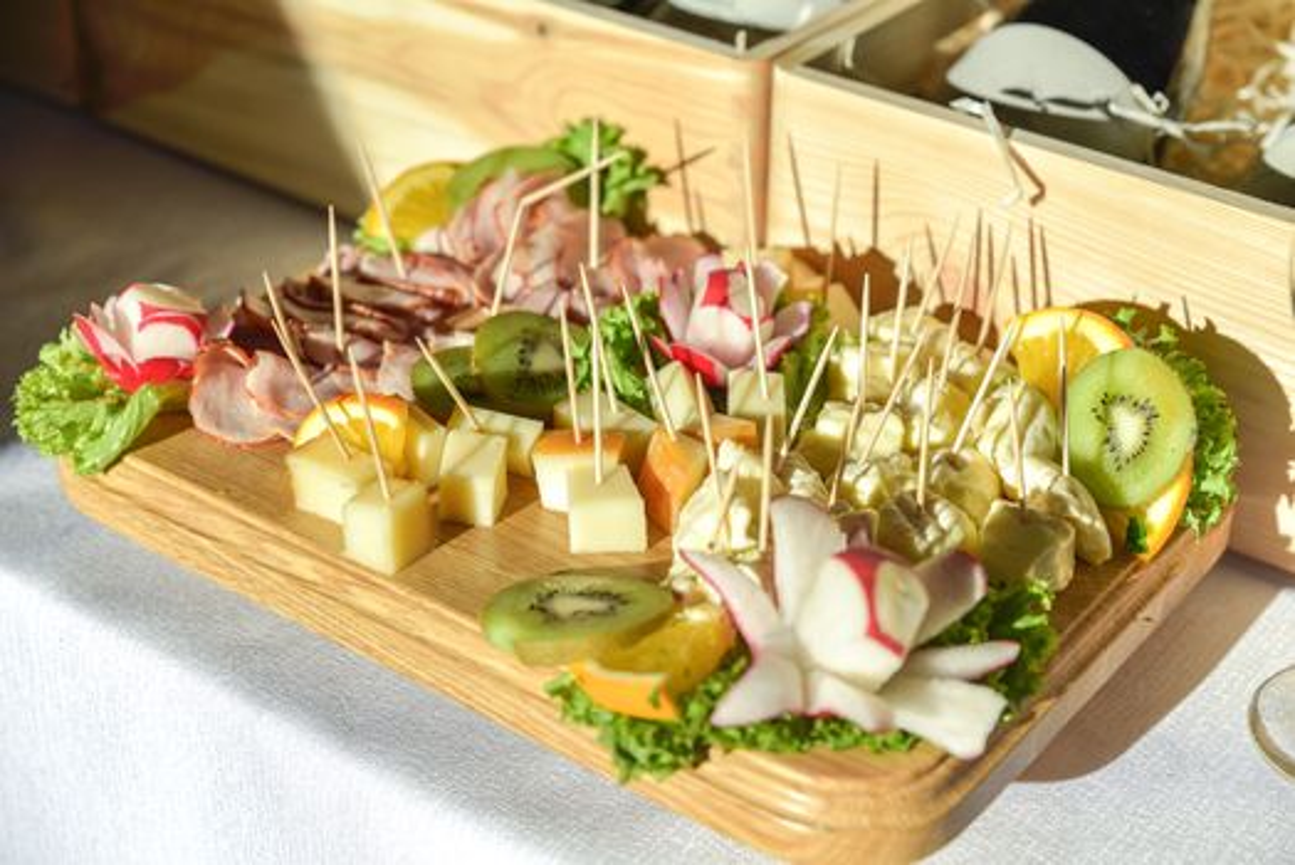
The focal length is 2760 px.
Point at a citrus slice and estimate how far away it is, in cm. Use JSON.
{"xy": [658, 666], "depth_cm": 72.2}
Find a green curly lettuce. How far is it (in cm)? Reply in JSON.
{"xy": [809, 732], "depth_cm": 71.7}
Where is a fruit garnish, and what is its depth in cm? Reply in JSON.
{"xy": [574, 616], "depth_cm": 74.7}
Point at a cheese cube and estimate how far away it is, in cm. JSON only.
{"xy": [670, 475], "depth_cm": 80.1}
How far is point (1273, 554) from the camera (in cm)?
86.3
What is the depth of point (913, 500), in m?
0.779
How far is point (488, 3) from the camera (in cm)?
99.6
